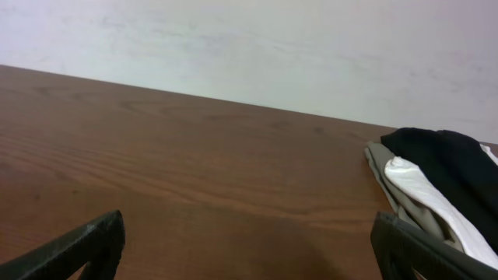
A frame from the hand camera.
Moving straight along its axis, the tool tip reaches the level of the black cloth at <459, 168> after 25.1 centimetres.
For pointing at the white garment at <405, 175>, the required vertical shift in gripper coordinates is down.
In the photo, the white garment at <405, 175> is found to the right of the gripper.
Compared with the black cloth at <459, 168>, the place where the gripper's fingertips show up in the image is lower.
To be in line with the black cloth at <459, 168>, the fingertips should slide 31.5 centimetres right.
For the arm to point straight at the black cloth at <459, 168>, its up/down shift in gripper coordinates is 12.3 centimetres down.
